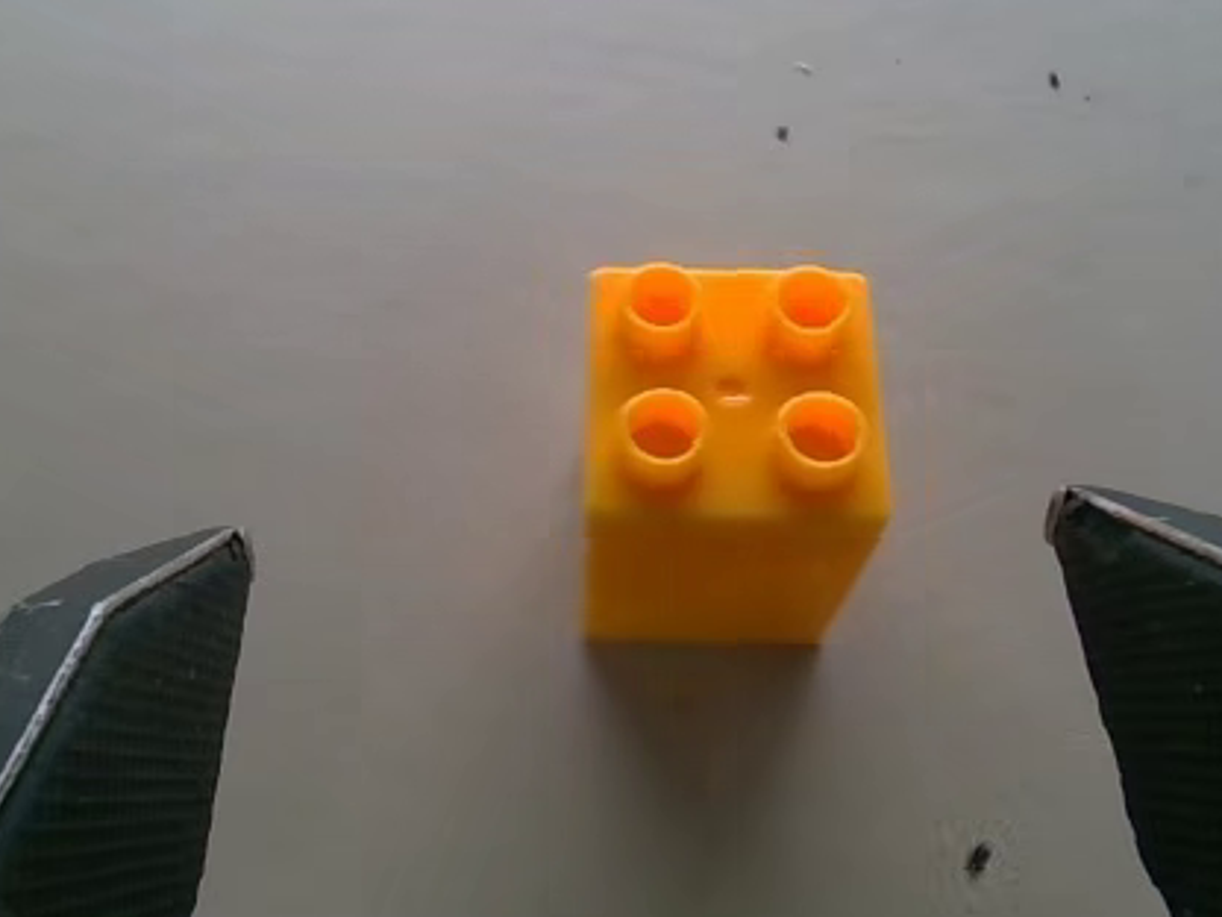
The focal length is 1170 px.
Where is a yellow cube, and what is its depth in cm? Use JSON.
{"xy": [732, 457], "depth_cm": 12.5}
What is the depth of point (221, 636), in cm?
9.5
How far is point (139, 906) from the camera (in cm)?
7.3
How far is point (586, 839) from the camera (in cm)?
14.3
